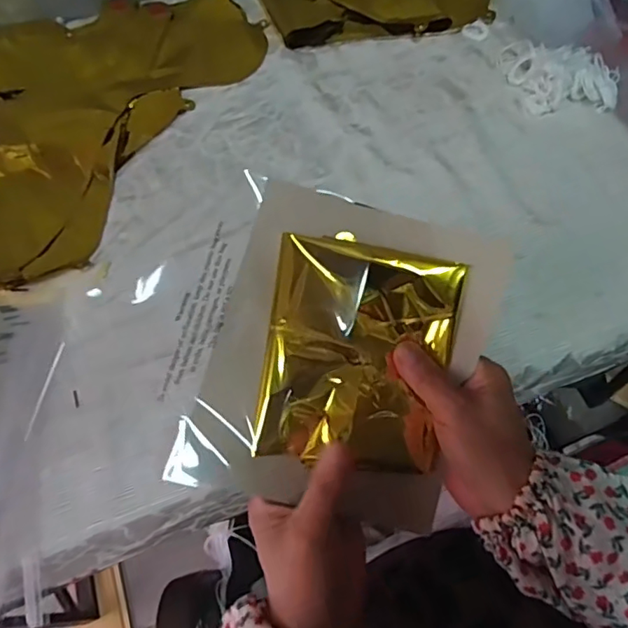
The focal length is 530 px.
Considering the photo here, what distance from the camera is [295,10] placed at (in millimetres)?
601

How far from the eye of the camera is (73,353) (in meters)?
0.443

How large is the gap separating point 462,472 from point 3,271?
0.414m

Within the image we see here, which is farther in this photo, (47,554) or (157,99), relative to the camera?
(157,99)

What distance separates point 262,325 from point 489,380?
5.78 inches

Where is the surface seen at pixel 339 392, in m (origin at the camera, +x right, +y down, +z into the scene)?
(0.017, 0.048, 0.337)

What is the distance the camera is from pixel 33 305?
0.472 m

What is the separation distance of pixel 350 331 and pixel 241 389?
7.7cm

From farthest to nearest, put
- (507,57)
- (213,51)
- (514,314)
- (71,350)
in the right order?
(213,51) → (507,57) → (71,350) → (514,314)

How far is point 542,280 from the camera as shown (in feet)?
1.353

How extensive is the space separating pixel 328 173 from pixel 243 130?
0.362 feet

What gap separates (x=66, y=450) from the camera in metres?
0.395

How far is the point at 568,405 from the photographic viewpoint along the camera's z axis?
1.072 metres

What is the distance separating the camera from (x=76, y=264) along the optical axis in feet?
1.592

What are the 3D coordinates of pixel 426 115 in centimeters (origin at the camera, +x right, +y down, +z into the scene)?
(11.4, -20.1, 52.1)

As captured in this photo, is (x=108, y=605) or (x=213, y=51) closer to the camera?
(x=213, y=51)

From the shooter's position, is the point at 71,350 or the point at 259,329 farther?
the point at 71,350

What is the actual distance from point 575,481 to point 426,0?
533 millimetres

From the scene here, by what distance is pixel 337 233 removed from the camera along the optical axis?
34.7 cm

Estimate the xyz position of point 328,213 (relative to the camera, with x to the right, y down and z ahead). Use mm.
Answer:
(11, -67, 349)

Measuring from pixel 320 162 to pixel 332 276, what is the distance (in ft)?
0.691

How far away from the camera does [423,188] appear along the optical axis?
479 mm

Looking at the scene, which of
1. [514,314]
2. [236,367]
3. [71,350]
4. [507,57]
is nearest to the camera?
[236,367]
